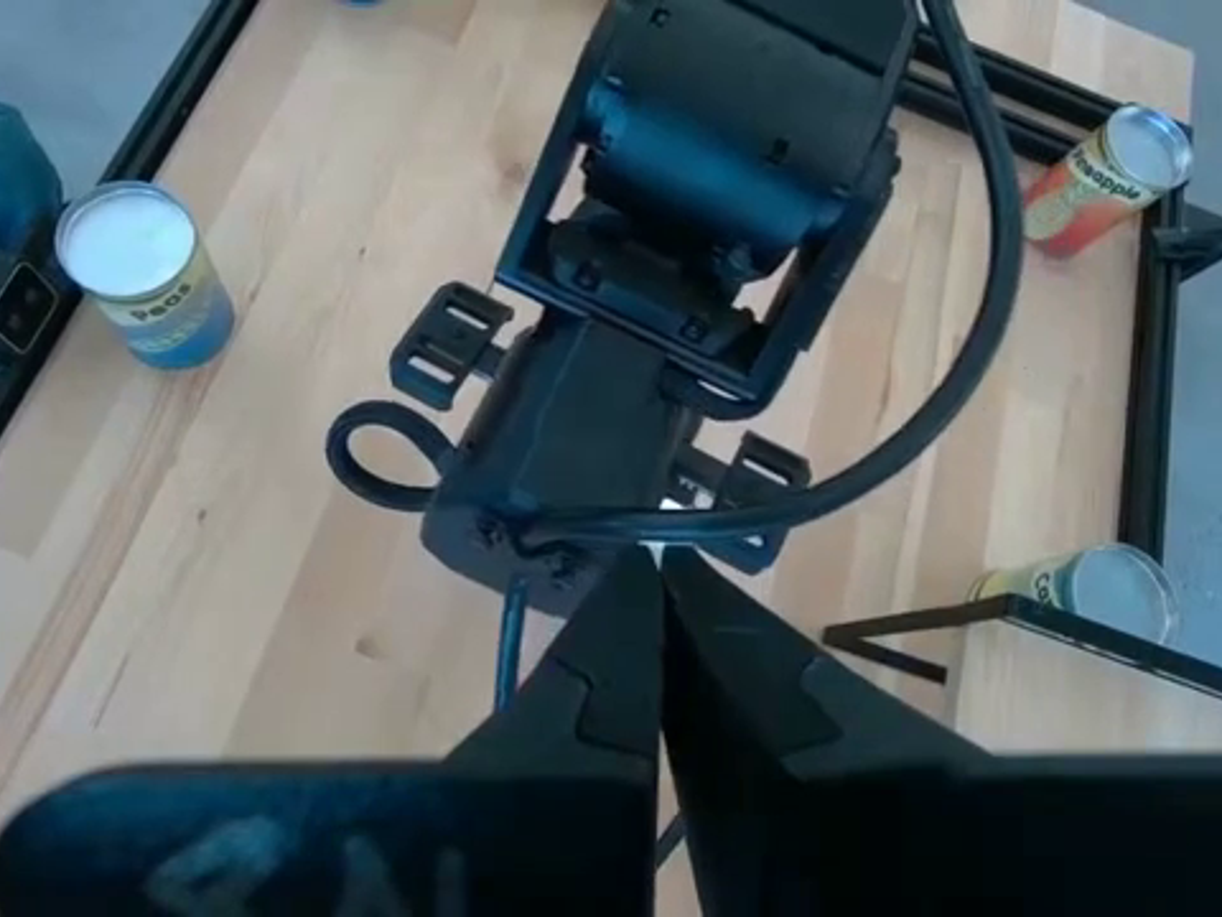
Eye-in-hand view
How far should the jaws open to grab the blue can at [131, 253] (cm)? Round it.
6 centimetres
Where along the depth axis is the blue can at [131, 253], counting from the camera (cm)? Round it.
43 centimetres
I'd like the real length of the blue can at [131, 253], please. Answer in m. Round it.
0.11 metres
